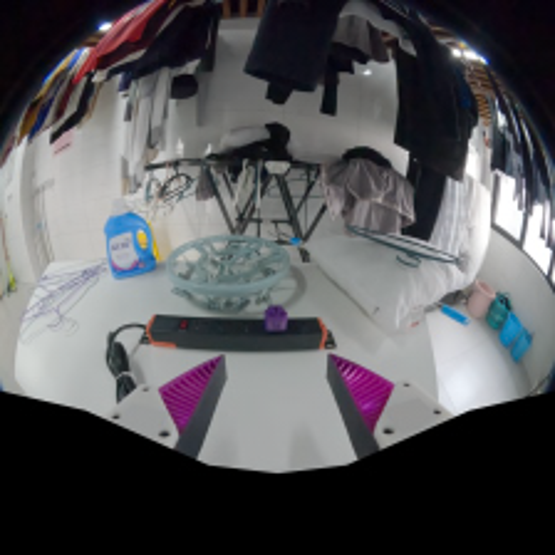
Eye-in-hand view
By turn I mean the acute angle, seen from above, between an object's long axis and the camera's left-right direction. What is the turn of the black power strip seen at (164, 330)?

6 degrees

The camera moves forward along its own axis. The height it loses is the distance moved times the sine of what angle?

30 degrees

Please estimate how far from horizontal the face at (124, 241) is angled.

86 degrees

